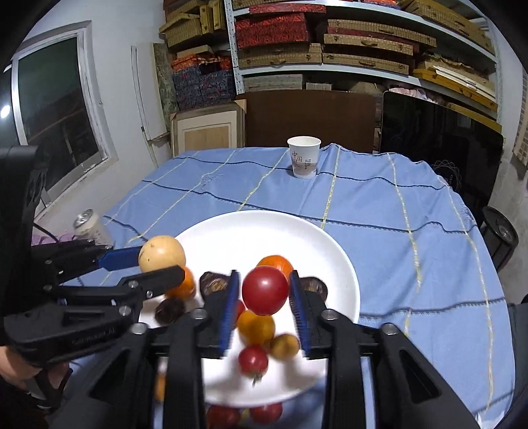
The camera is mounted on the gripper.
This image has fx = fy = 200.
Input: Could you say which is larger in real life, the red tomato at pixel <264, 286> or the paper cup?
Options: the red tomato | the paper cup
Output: the paper cup
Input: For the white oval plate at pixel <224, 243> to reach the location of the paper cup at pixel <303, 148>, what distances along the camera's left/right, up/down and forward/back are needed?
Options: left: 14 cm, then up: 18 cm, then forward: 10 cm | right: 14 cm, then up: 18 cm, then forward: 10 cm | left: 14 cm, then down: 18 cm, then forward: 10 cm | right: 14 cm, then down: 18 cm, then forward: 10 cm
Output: right: 14 cm, then up: 18 cm, then forward: 10 cm
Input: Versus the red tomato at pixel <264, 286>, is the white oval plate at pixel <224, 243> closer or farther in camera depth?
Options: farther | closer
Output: farther
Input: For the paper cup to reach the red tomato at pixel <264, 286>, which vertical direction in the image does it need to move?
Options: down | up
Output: down
